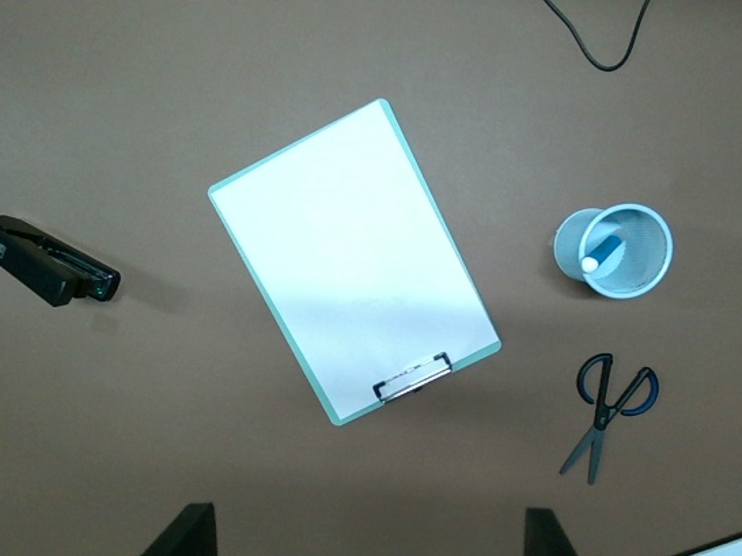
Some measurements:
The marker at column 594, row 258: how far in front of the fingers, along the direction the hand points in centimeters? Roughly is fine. about 34 centimeters
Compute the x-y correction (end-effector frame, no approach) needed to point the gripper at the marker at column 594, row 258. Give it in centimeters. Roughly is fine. right 19 centimeters, up 9 centimeters
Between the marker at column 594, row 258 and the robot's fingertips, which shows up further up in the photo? the marker at column 594, row 258
